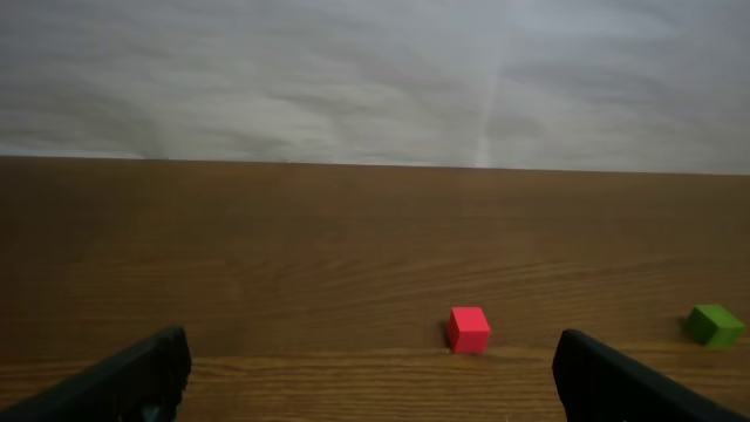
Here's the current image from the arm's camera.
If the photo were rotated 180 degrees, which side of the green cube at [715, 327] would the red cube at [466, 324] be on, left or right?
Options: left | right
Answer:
right
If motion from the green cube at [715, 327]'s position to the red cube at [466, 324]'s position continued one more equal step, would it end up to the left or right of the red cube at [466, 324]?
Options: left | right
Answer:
left
